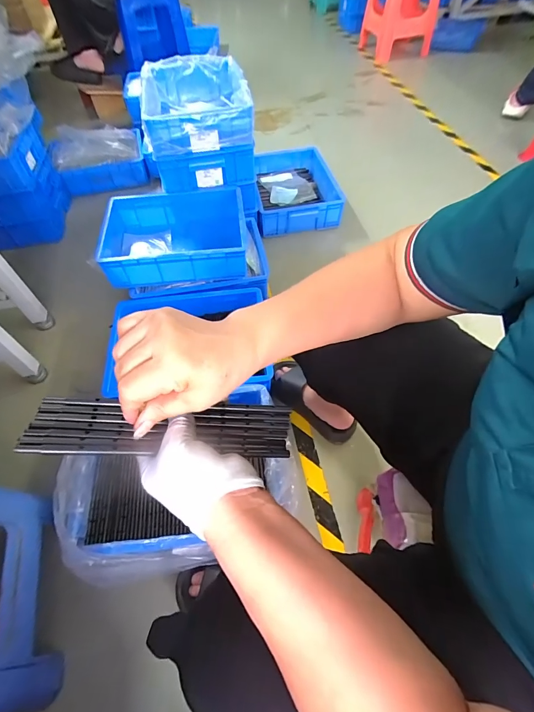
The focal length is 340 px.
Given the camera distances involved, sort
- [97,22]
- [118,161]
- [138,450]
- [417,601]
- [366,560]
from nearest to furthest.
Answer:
[138,450], [417,601], [366,560], [118,161], [97,22]

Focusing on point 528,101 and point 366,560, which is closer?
point 366,560

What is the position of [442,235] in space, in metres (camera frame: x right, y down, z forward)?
(0.143, -0.098, 0.286)

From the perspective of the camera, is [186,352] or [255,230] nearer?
[186,352]

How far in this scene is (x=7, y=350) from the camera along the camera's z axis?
32.32 inches

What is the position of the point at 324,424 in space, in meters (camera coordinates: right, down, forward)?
(0.130, 0.156, 0.782)

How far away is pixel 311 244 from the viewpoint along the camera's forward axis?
128.2 cm

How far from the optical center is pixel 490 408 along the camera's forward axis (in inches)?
9.92

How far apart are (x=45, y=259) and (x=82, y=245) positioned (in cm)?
16.6

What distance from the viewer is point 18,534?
0.578 metres

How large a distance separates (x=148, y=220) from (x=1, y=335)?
0.576 metres

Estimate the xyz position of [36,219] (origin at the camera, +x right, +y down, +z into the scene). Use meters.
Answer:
(-0.956, -0.566, 1.396)

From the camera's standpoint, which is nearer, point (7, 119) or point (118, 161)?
point (7, 119)

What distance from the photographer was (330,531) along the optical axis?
71.3 cm

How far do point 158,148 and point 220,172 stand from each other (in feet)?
0.625

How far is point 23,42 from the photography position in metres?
1.433

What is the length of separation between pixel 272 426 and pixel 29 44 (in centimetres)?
204.0

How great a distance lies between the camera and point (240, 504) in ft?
0.797

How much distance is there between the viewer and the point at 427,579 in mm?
333

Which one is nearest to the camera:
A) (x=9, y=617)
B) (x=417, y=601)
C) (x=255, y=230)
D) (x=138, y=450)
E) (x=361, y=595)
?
(x=361, y=595)

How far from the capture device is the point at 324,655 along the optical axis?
8.02 inches

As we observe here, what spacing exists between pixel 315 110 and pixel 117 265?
1.641 m

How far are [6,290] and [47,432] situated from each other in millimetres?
894
